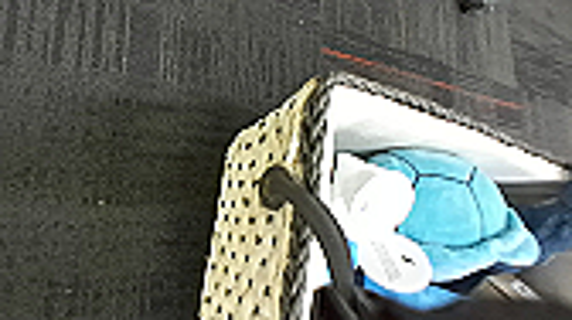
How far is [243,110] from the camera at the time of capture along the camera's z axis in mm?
411

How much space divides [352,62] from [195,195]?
0.347 m

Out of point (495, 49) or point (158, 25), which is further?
point (495, 49)

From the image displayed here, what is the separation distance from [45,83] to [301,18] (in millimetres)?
355

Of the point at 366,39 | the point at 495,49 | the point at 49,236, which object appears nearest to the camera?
the point at 49,236

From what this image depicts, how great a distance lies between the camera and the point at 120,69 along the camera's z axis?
0.345m

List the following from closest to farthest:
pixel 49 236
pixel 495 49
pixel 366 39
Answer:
pixel 49 236
pixel 366 39
pixel 495 49

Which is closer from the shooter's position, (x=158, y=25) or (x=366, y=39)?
(x=158, y=25)

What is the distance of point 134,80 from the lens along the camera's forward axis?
0.351 metres

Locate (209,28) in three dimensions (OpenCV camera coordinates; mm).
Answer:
(-96, -185, 404)

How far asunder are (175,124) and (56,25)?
0.155 m

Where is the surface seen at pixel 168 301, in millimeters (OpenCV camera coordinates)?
(-126, 147, 337)

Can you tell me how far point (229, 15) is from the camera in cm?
42.1

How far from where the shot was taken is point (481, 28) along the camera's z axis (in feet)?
2.450

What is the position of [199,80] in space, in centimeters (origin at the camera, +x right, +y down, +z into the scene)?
(-10.5, -11.3, 38.8)

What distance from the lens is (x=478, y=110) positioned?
0.695 metres

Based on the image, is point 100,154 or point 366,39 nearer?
point 100,154

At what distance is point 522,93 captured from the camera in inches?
31.99

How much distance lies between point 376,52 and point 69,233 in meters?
0.535

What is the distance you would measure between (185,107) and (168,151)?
60 millimetres

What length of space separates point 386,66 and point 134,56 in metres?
0.425

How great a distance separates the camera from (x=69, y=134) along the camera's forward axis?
12.34 inches

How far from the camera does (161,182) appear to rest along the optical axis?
350mm
